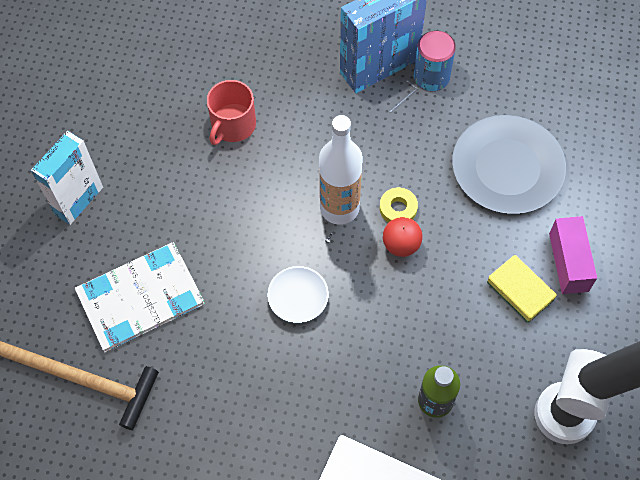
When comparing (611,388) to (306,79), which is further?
(306,79)

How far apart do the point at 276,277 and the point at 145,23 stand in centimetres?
65.7

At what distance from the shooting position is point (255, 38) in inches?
82.85

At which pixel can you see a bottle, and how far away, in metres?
[438, 391], 1.657 metres

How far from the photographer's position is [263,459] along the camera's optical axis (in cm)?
172.7

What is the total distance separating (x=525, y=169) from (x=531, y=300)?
284 millimetres

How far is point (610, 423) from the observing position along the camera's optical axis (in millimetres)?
1749

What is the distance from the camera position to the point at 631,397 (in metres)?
1.769

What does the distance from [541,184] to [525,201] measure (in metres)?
0.052

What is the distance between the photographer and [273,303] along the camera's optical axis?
1.835 m

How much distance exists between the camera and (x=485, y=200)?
1921 millimetres

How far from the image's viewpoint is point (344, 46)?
1.963 m

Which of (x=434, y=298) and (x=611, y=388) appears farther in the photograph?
(x=434, y=298)

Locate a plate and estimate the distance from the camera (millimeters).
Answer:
(509, 164), 1966 millimeters

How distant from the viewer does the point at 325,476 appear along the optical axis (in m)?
1.702

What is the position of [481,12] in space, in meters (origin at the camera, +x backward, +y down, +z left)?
(-2.128, -0.480, -0.341)

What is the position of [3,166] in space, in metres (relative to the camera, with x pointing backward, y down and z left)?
(-1.978, -0.144, 0.620)

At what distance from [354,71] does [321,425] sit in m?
0.696
